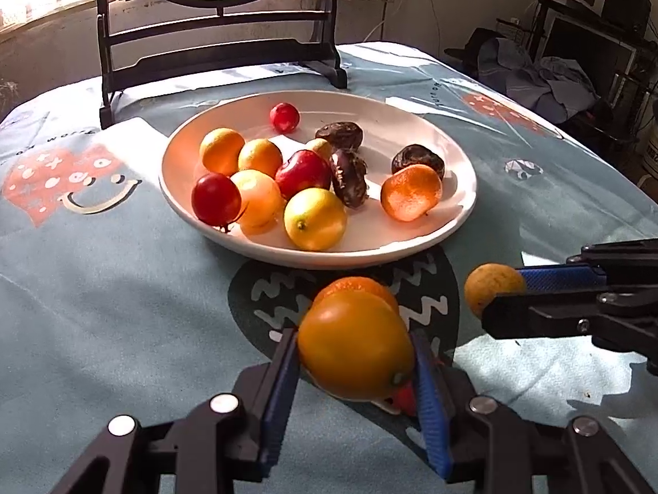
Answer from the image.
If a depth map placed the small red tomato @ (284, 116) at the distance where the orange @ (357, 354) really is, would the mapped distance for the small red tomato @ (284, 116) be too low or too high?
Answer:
too low
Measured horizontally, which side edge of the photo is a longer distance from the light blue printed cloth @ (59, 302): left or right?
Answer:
right
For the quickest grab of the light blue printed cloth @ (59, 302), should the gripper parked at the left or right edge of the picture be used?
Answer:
left
